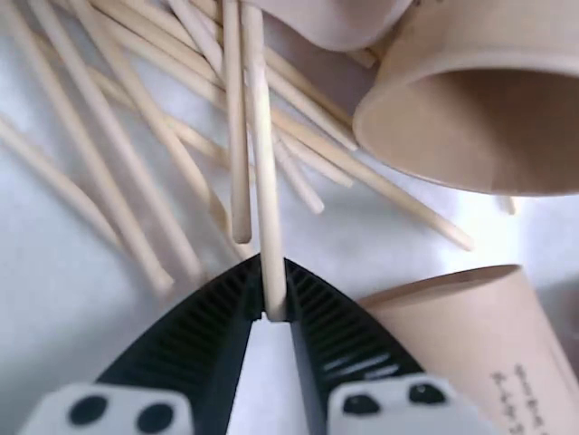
Q: what depth is the chopstick at (261, 163) at
Measure in cm. No need to be exact.
A: 12 cm
Q: Is it point (127, 408) or point (382, 148) that's closer to the camera?
A: Point (127, 408)
Q: Tell me whether point (531, 323) is closer to the camera than point (118, 133). (Y/N)
A: Y
